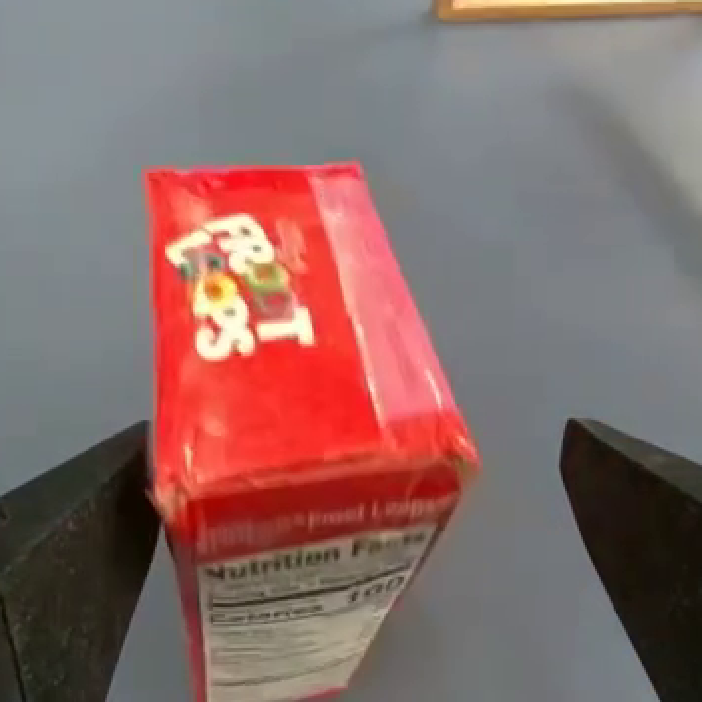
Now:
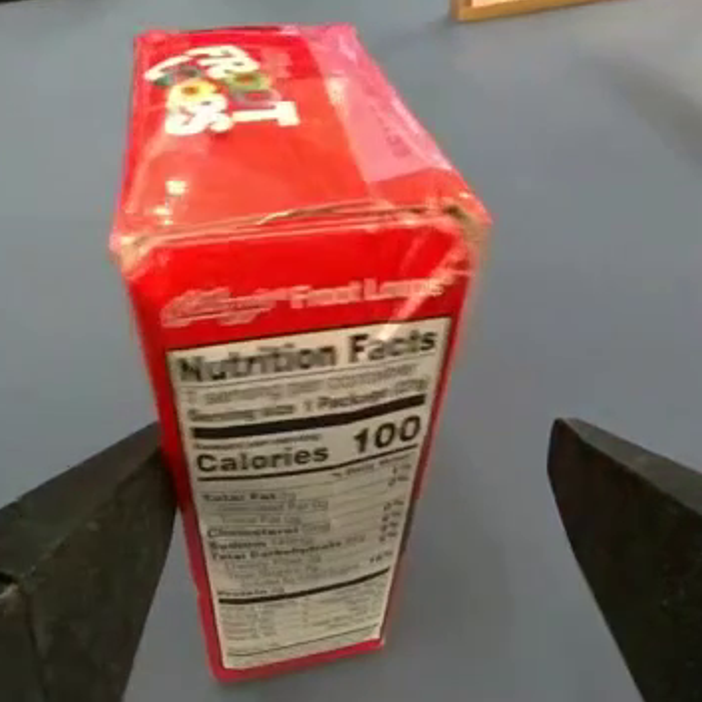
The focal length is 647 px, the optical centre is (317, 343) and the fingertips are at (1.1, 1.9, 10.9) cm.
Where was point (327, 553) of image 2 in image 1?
[311, 655]
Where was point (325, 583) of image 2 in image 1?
[306, 669]
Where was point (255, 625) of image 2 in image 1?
[242, 694]
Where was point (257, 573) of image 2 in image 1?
[250, 670]
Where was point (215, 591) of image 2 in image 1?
[210, 679]
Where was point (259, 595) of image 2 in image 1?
[249, 680]
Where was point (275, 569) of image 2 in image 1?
[265, 667]
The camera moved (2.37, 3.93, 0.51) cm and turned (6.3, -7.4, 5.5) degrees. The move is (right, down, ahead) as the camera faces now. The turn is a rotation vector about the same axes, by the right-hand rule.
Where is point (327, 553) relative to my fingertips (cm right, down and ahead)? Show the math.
Same point in image 1: (311, 655)
Lens distortion: small
Corrected for the turn = (311, 655) rotated by (-6.3, 7.4, -5.5) degrees = (433, 747)
Disparity in y = 747 - 553 = 194 px
Pixels from centre = 747 - 343 = 404 px
Depth = (focal length × move down - pixels from centre × move ahead) / disparity = (647 × 3.93 - 404 × 0.51) / 194 = (2542.71 - 206.04) / 194 = 2336.67 / 194 = 12.0 cm
Right of the camera = (x - centre x) × depth / focal length = (327 - 317) × 12.0 / 647 = 0.2 cm
Down from the camera = (y - centre y) × depth / focal length = (553 - 343) × 12.0 / 647 = 3.9 cm
From the fingertips = (right, down, depth) - fingertips = (0.2, 3.9, 12.0) - (1.1, 1.9, 10.9) = (-0.9, 2.0, 1.1) cm
Between the fingers? no
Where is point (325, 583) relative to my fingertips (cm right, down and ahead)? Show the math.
Same point in image 1: (306, 669)
Lens distortion: small
Corrected for the turn = (306, 669) rotated by (-6.3, 7.4, -5.5) degrees = (429, 763)
Disparity in y = 763 - 583 = 180 px
Pixels from centre = 763 - 343 = 420 px
Depth = (focal length × move down - pixels from centre × move ahead) / disparity = (647 × 3.93 - 420 × 0.51) / 180 = (2542.71 - 214.2) / 180 = 2328.51 / 180 = 12.9 cm
Right of the camera = (x - centre x) × depth / focal length = (325 - 317) × 12.9 / 647 = 0.2 cm
Down from the camera = (y - centre y) × depth / focal length = (583 - 343) × 12.9 / 647 = 4.8 cm
From the fingertips = (right, down, depth) - fingertips = (0.2, 4.8, 12.9) - (1.1, 1.9, 10.9) = (-0.9, 2.9, 2.0) cm
Between the fingers? no
